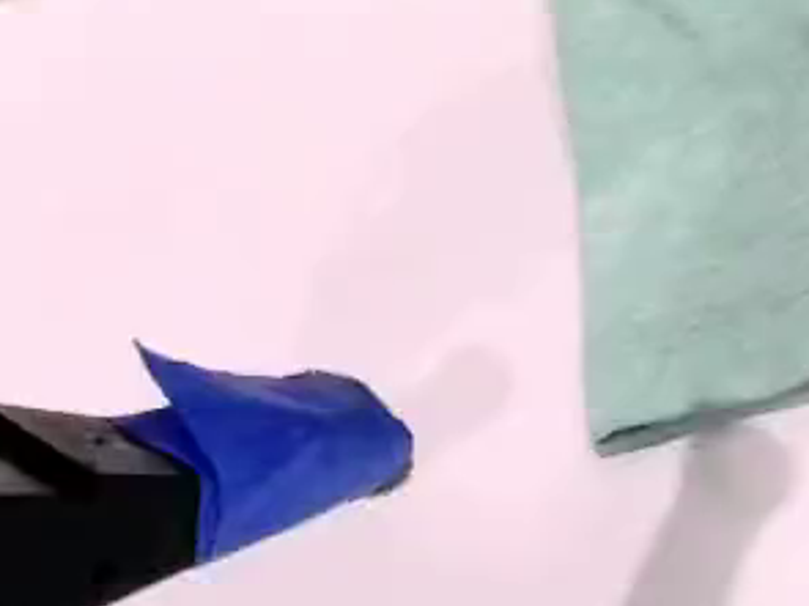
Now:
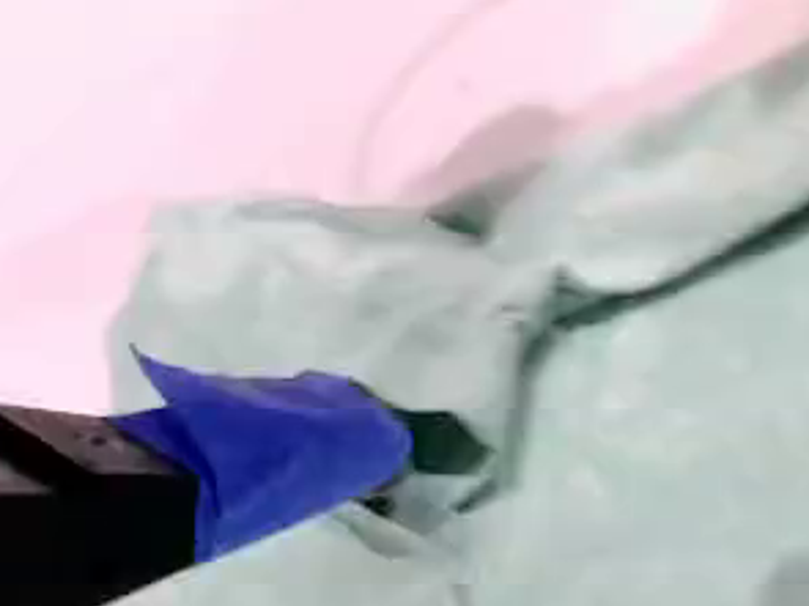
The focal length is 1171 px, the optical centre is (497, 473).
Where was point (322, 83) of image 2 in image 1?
out of view
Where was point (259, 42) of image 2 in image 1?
out of view
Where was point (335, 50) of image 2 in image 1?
out of view
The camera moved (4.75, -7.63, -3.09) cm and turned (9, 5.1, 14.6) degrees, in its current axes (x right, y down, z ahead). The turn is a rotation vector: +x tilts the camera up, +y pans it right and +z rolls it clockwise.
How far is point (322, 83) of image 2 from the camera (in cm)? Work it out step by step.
Match in image 1: out of view, so can't triangulate
Estimated depth: about 23.3 cm
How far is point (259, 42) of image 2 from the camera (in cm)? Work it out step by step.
Match in image 1: out of view, so can't triangulate
Estimated depth: about 24.9 cm
